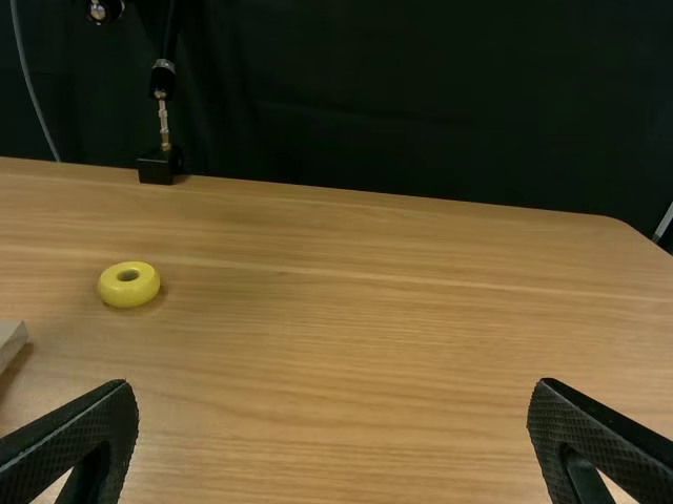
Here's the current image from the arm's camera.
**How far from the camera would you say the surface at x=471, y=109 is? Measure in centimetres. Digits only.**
65.8

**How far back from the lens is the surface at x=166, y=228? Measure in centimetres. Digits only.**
46.6

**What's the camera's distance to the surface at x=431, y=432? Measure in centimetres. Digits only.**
27.0

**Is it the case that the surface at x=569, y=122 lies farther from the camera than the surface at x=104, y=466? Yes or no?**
yes

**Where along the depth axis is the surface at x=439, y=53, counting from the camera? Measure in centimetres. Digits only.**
61.8

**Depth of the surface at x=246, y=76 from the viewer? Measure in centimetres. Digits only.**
64.3

